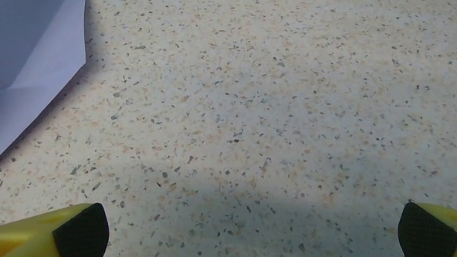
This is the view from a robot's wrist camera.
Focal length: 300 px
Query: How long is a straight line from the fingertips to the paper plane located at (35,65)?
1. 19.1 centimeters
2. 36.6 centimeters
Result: 1
